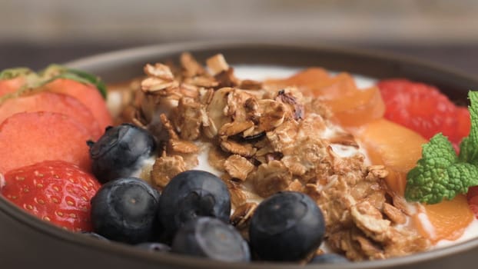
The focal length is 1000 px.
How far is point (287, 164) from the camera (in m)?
0.234
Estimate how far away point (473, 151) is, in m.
0.253
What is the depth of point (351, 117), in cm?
26.6
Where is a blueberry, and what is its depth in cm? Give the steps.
Pixel: (210, 240)
Endpoints: (176, 234), (248, 247)
Size in the image = sqrt((248 - 176)**2 + (247 - 234)**2) = 73 px
True size ~ 1.5 cm
Distance = focal length * true size / size in the image = 1000 * 1.5 / 73 = 20.5 cm
